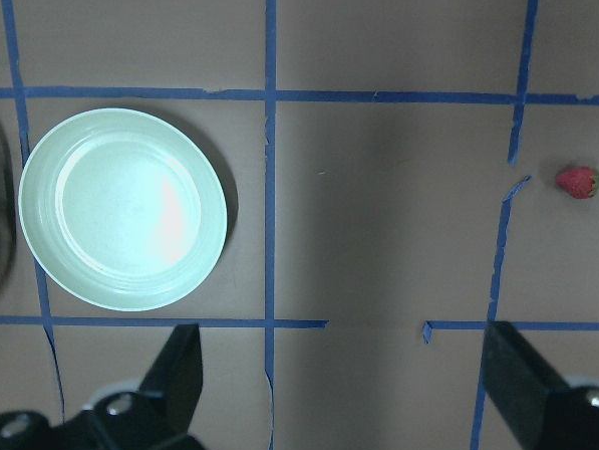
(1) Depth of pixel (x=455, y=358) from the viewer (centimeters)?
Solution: Roughly 51 cm.
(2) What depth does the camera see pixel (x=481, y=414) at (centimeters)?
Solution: Roughly 53 cm.
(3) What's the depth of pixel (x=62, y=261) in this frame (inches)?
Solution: Roughly 18 in.
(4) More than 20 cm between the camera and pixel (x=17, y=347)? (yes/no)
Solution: Yes.
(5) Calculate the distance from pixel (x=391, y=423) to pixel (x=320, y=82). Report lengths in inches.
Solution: Roughly 15 in.
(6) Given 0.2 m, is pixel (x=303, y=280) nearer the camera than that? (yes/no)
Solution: No.
